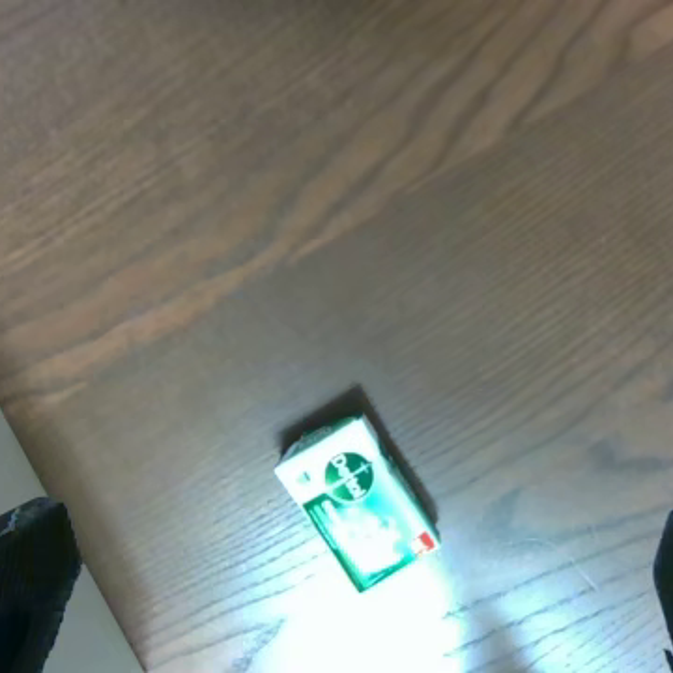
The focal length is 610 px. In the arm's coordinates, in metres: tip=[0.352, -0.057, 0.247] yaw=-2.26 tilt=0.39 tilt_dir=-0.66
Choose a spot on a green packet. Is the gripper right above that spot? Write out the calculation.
Green packet: at (344, 483)
Going straight down, the gripper lands at: (365, 377)
Offset right in the image ≈ -0.010 m
Offset up in the image ≈ -0.054 m
Image right, in the arm's axes = (cos(yaw), sin(yaw)) = (cos(-2.26), sin(-2.26)) = (-0.636, -0.772)
Image up, in the arm's axes = (-sin(yaw), cos(yaw)) = (0.772, -0.636)
Move = offset right * image right + offset up * image up = -0.010 * (-0.636, -0.772) + (-0.054) * (0.772, -0.636) = (-0.035, 0.042) m
New position = tip + move = (0.352, -0.057) + (-0.035, 0.042) = (0.317, -0.015) m
Length of the move = sqrt((-0.035)^2 + 0.042^2) = 0.055 m
Lined up (within 0.02 m)? 0.055 >= 0.02, so no
